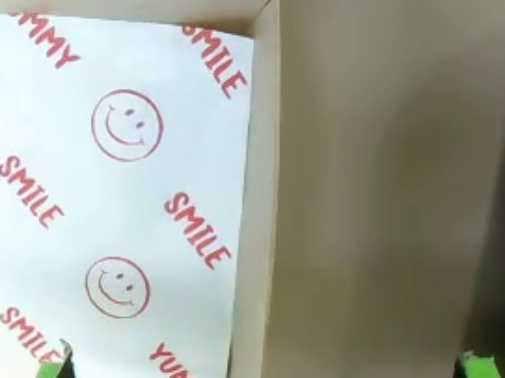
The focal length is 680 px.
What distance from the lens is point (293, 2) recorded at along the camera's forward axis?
148mm

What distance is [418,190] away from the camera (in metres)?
0.158

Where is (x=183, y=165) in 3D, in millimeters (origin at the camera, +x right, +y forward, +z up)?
(-16, 161, 6)

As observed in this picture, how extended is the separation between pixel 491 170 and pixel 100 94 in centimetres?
9.5

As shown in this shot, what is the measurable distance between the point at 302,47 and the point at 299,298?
0.206 ft

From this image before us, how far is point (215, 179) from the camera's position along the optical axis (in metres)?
0.161

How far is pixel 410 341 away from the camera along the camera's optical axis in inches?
6.69

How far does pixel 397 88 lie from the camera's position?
0.497 ft

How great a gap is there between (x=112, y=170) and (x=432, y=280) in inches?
3.31

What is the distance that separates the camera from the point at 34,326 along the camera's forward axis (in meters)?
0.179

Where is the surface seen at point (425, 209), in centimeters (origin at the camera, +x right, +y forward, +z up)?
(4.2, 15.9, -0.5)

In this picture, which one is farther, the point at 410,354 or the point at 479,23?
the point at 410,354

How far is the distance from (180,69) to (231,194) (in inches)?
1.27

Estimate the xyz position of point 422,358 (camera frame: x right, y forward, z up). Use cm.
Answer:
(4.5, 17.1, -4.5)

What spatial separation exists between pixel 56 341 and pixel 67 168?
2.00 inches

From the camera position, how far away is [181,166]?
0.528 feet

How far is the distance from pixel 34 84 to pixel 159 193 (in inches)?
1.61

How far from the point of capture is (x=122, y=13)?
150 mm

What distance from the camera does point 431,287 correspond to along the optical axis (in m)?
0.165
